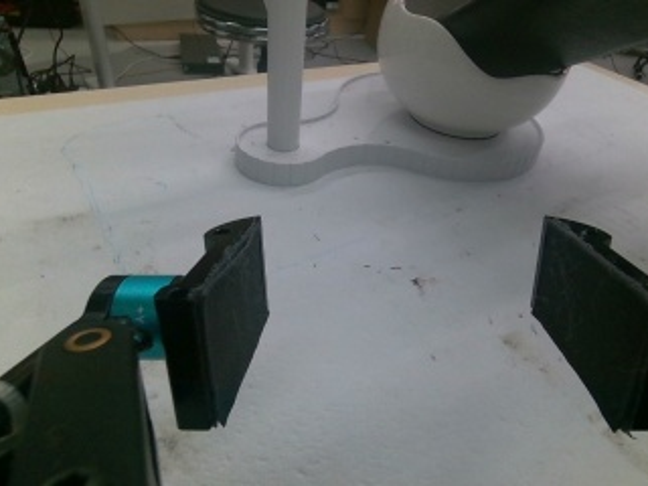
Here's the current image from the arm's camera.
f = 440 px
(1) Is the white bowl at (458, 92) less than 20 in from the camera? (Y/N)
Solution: Y.
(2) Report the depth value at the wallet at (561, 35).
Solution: 224 mm.
